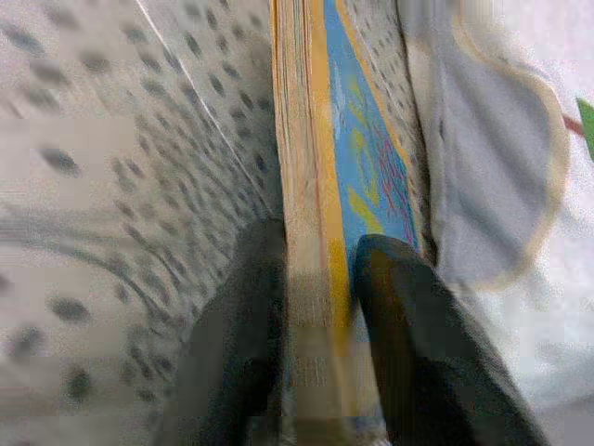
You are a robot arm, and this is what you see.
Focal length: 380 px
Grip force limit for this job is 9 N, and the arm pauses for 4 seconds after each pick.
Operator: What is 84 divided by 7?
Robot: 12
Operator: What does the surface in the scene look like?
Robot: Pale, fabric-like, with dark spots
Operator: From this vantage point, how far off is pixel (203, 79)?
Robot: roughly 13.5 centimeters
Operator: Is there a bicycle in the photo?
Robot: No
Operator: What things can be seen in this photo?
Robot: A book with a blue and yellow cover, dark gripper fingers, spotted fabric, and white fabric with a grey patch
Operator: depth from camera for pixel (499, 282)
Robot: roughly 24.0 centimeters
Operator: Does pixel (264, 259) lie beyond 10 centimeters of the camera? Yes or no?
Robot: no
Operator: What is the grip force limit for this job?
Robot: The grip force limit is 9 N.
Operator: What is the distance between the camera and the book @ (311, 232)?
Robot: roughly 8.8 centimeters
